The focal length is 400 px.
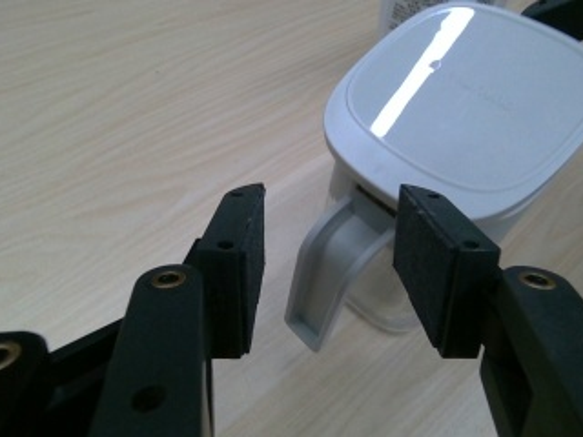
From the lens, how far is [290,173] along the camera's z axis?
268mm

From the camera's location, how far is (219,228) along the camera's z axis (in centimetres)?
8.8

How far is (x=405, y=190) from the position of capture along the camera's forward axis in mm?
100

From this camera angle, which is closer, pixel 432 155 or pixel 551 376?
pixel 551 376

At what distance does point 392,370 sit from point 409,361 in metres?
0.010

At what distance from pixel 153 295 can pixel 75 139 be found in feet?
0.820

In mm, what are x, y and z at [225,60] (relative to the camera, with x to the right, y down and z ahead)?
(-57, -136, 342)

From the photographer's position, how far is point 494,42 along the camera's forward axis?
13.9cm

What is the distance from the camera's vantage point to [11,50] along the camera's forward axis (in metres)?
0.334

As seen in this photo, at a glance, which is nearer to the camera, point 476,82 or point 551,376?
point 551,376

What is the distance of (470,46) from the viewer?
14.0 cm

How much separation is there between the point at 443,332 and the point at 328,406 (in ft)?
0.396

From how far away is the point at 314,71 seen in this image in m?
0.340

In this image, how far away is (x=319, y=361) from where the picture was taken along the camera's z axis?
7.69 inches

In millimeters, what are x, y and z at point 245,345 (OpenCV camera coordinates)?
(-10, 28, 86)

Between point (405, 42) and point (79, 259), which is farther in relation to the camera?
point (79, 259)

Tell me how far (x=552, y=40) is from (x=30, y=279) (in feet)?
0.859

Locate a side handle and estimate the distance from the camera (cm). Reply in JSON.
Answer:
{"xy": [330, 274], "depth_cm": 14.4}
